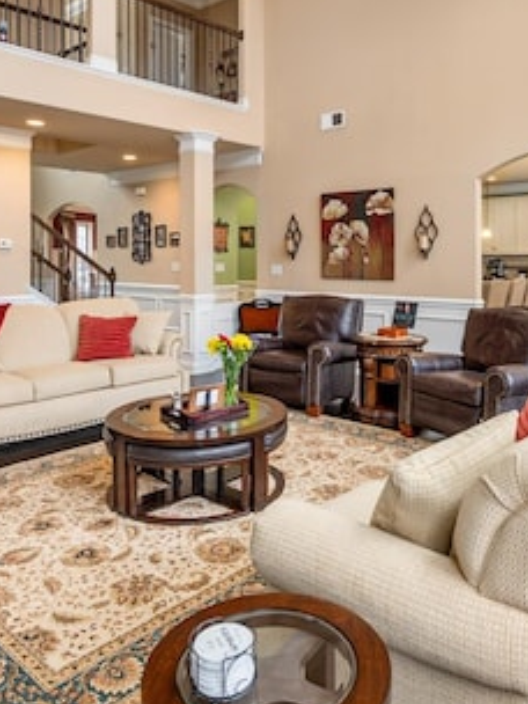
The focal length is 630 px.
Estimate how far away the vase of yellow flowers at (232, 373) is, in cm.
348.8
